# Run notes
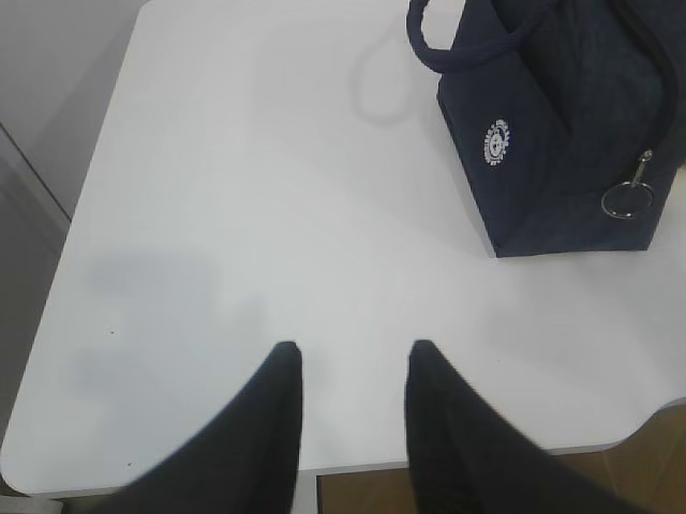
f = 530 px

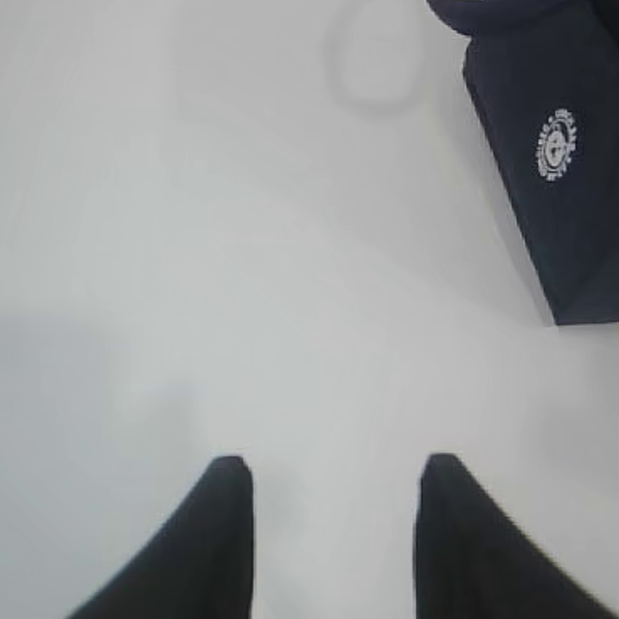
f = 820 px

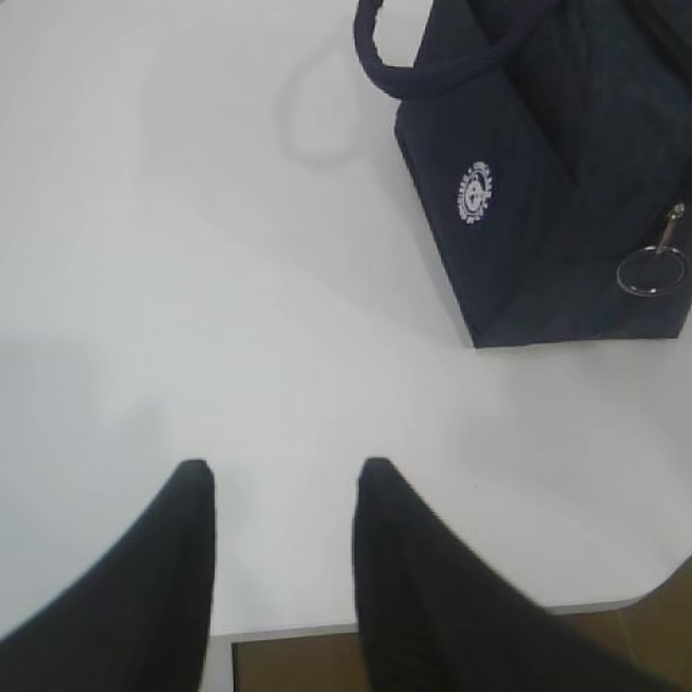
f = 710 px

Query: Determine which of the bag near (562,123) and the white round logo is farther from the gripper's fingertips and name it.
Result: the white round logo
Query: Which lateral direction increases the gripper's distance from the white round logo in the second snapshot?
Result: left
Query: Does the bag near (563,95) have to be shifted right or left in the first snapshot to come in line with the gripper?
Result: left
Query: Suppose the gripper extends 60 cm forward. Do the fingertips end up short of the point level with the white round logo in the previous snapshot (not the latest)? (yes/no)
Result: no
